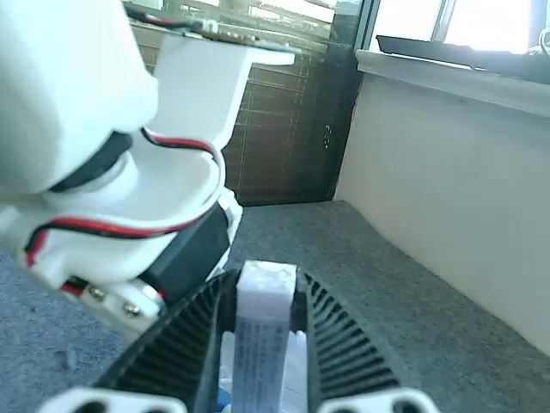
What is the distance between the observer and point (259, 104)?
0.69 m

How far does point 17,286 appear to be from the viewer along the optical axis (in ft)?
1.30

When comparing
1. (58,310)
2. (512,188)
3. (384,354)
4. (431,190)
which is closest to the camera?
(384,354)

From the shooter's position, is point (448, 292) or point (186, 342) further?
point (448, 292)

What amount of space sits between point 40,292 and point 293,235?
13.03 inches

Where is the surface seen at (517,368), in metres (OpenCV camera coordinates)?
(0.245, 0.170, 0.408)

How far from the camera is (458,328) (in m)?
0.45

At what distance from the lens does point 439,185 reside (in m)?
0.57

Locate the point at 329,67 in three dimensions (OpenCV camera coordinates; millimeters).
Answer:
(80, -254, 708)

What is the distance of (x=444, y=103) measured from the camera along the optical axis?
554 millimetres

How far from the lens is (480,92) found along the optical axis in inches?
19.17

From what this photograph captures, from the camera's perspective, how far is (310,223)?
0.64 metres

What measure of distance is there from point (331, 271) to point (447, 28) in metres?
0.54

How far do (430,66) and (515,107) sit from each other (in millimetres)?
142

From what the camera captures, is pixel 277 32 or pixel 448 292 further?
pixel 277 32

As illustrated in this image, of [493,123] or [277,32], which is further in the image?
[277,32]

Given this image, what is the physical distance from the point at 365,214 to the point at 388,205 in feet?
0.20

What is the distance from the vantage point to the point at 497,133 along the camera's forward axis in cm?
48.8

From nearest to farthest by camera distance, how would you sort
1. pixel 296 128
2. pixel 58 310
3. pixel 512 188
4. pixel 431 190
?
pixel 58 310, pixel 512 188, pixel 431 190, pixel 296 128

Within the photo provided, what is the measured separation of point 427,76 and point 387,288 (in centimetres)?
30.8

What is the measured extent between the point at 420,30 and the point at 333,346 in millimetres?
783

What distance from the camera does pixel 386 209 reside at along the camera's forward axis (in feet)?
2.18

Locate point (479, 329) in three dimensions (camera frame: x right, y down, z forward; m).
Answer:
(0.229, 0.145, 0.458)
